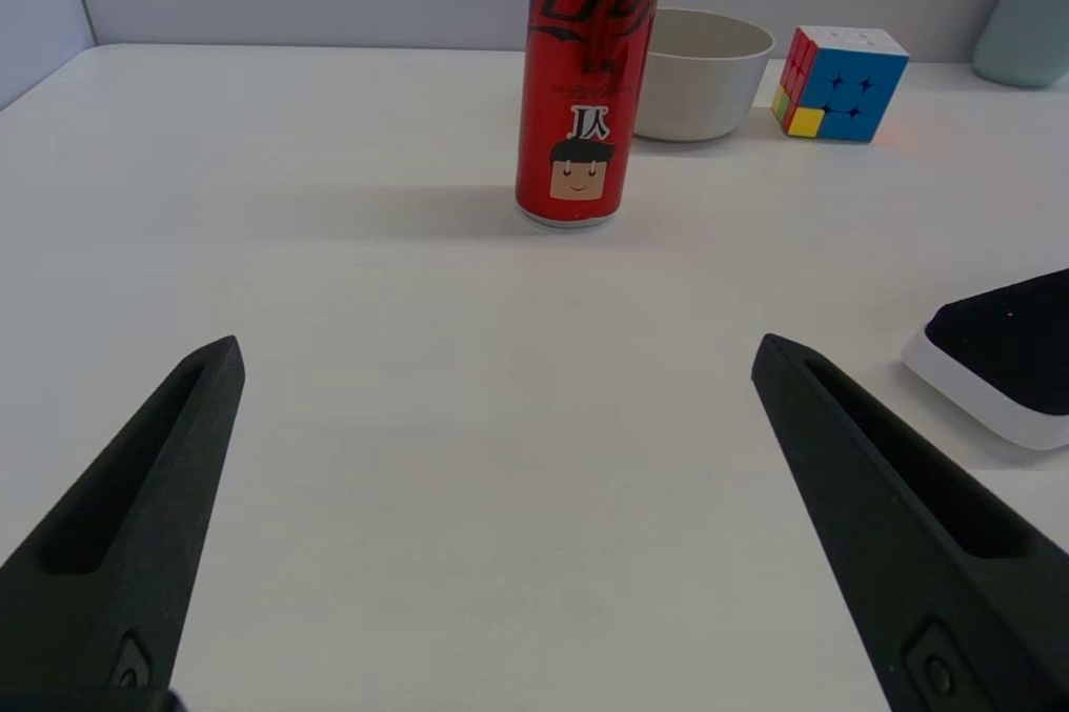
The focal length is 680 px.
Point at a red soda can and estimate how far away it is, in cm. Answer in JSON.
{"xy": [588, 35], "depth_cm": 29.6}
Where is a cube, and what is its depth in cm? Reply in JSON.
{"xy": [846, 64], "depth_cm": 41.6}
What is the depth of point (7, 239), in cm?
34.8
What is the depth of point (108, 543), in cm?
8.4
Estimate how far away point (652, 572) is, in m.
0.205
